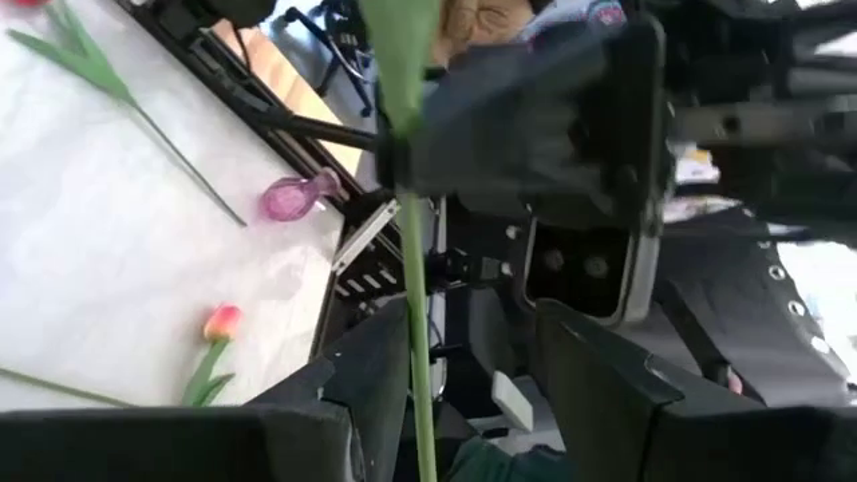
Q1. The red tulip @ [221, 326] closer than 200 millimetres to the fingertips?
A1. Nope

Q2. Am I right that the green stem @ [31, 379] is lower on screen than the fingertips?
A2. Yep

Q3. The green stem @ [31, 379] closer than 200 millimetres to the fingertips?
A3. Nope

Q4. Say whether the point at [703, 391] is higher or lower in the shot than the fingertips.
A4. Lower

